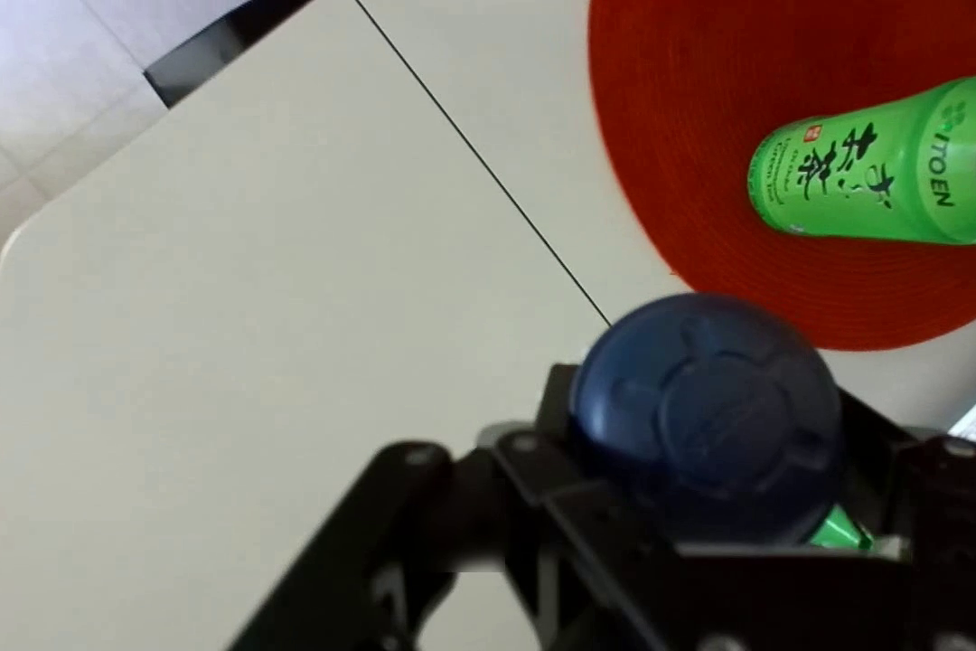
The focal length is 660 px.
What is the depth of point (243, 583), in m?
0.385
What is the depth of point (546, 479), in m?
0.109
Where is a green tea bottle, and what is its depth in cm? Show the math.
Pixel: (889, 171)
Endpoints: (944, 83), (944, 245)
Size in pixels = 245 - 83 = 162 px
Real size ~ 6.2 cm
Depth = focal length * real size / size in pixels = 660 * 6.2 / 162 = 25.3 cm
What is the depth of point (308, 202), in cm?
35.9
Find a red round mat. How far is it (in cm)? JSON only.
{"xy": [672, 117], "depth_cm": 38.2}
